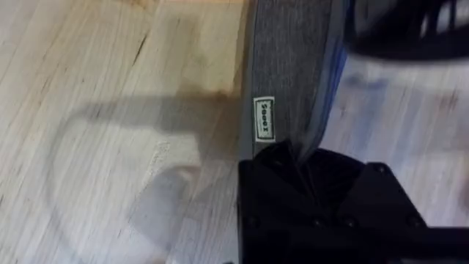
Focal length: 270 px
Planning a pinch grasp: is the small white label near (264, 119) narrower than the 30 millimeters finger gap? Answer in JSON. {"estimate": true}
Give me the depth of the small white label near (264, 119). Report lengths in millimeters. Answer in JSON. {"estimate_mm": 206}
